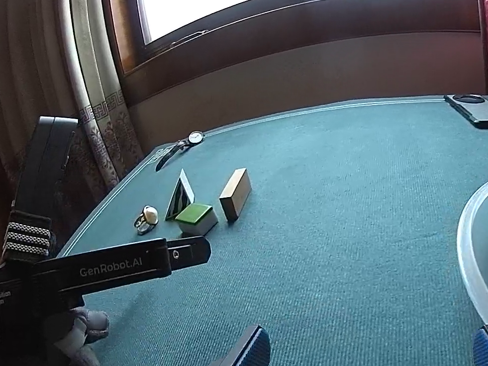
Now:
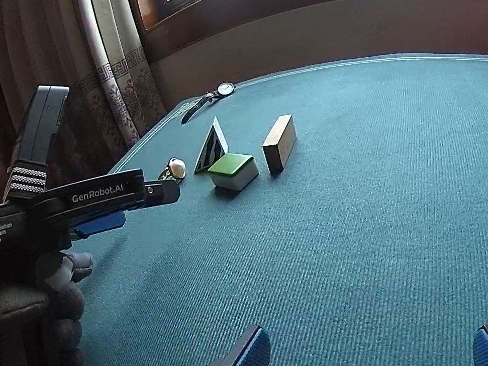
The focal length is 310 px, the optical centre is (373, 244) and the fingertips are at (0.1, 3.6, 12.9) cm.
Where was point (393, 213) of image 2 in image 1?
[322, 255]
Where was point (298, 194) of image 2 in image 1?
[248, 239]
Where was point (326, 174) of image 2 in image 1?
[272, 221]
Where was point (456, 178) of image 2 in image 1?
[380, 220]
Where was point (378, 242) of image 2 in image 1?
[308, 279]
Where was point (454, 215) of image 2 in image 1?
[373, 254]
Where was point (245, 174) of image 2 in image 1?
[205, 222]
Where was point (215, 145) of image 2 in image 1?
[182, 194]
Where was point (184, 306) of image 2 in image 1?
[154, 333]
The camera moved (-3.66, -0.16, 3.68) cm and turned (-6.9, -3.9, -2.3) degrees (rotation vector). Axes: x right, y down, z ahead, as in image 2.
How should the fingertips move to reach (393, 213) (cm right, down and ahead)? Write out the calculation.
In image 1: (322, 255)
Lens distortion: small
Corrected for the turn = (322, 255) rotated by (6.9, 3.9, 2.3) degrees = (344, 216)
Parallax in x = 344 - 393 = -49 px
Pixels from centre = 344 - 373 = -29 px
Depth = (focal length * move right - pixels from centre * move ahead) / parallax = (310 * (-3.66) - (-29) * 3.68) / (-49) = (-1134.6 - (-106.72)) / (-49) = -1027.88 / (-49) = 21.0 cm
Right of the camera = (x - centre x) * depth / focal length = (393 - 373) * 21.0 / 310 = 1.4 cm
Down from the camera = (y - centre y) * depth / focal length = (213 - 244) * 21.0 / 310 = -2.1 cm
From the fingertips = (right, down, depth) - fingertips = (1.4, -2.1, 21.0) - (0.1, 3.6, 12.9) = (1.3, -5.7, 8.1) cm
Is that point where the fingertips would close? no
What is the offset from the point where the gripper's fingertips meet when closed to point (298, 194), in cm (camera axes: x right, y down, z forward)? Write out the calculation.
In image 1: (248, 239)
Lens distortion: too large to triangulate
Estimated depth ~ 23.4 cm
Right of the camera ~ -5.8 cm
Down from the camera ~ -3.9 cm
From the fingertips = (right, down, depth) - fingertips = (-5.8, -3.9, 23.4) - (0.1, 3.6, 12.9) = (-5.9, -7.5, 10.5) cm
Is that point where the fingertips would close? no
